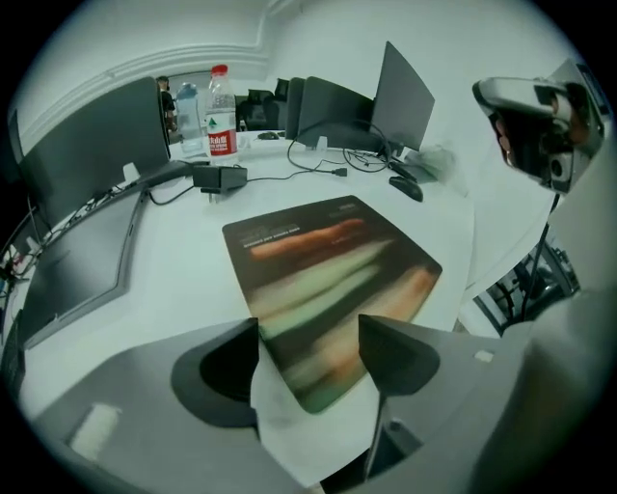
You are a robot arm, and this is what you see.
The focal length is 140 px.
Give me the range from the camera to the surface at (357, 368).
Looks like 8.5 centimetres.

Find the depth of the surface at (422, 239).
The camera is 20.9 centimetres from the surface at (422, 239).

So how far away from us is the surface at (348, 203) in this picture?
The surface at (348, 203) sits about 24.4 centimetres away.

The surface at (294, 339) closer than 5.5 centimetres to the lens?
No

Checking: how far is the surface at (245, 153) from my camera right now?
33.0 centimetres, roughly.

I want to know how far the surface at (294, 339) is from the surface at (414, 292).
Somewhere around 13.4 centimetres.

